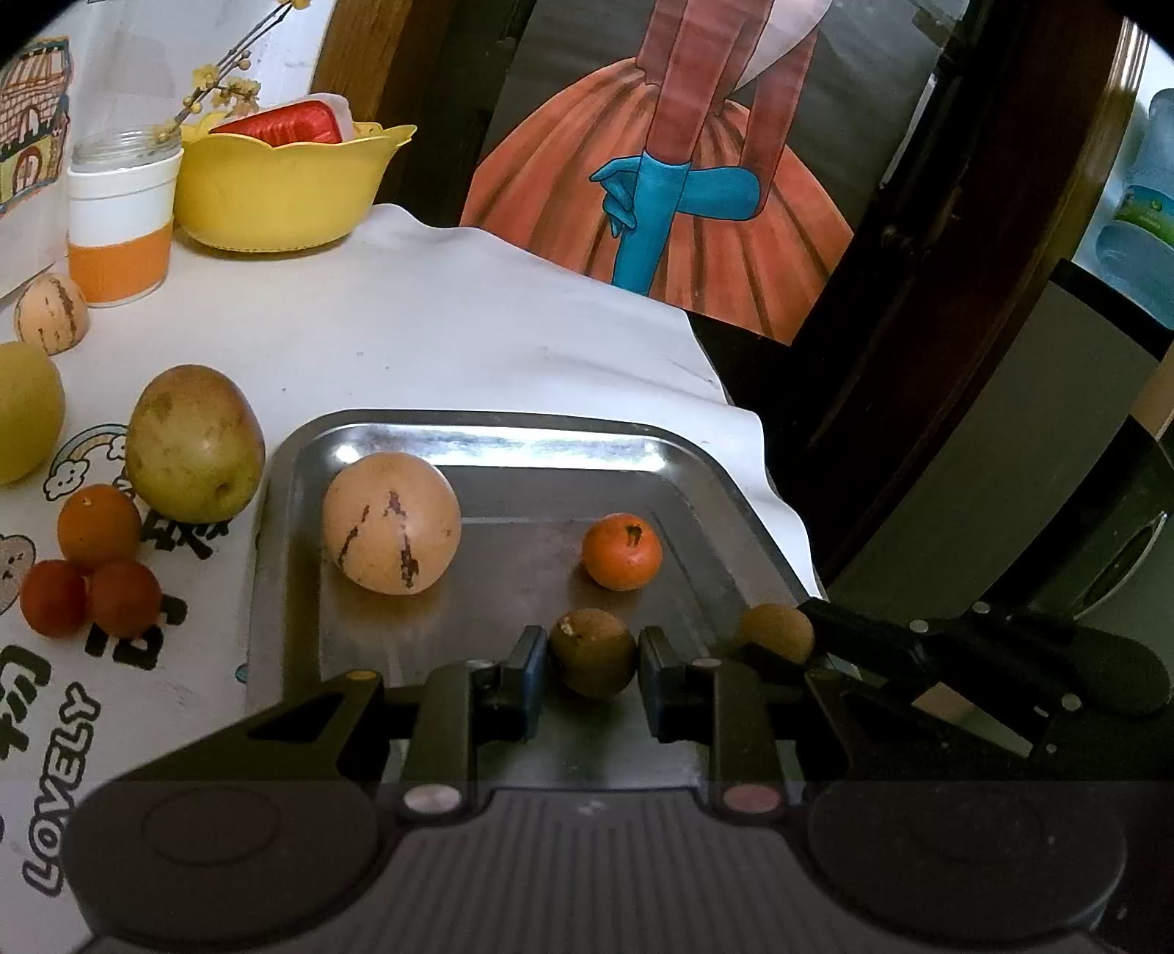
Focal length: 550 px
Figure out whether the speckled greenish-yellow pear or the small shiny orange tangerine is nearer the camera.
The speckled greenish-yellow pear

How wide does the hand have to open to take the small shiny orange tangerine? Say it as you would aloud.
Three centimetres

In the actual world, the small shiny orange tangerine seen at (622, 552) is how far from the speckled greenish-yellow pear seen at (195, 445)? Say it as you would aloud.
Fifteen centimetres

Give the depth of the printed white tablecloth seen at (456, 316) relative to the camera. Say it as you would aloud.
Thirty-four centimetres

Can you estimate how far the scalloped yellow plastic bowl seen at (287, 191) is from the printed white tablecloth? Say it as you would aloud.
Fifteen centimetres

